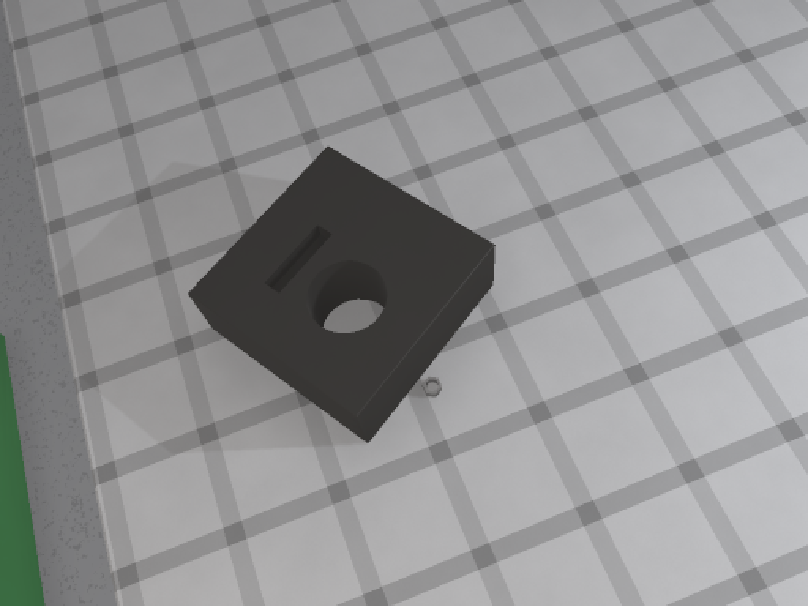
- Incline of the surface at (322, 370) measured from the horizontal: 0 degrees
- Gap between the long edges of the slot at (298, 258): 1.1 cm
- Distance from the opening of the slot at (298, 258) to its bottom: 1.0 cm
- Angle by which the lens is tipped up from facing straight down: 27 degrees
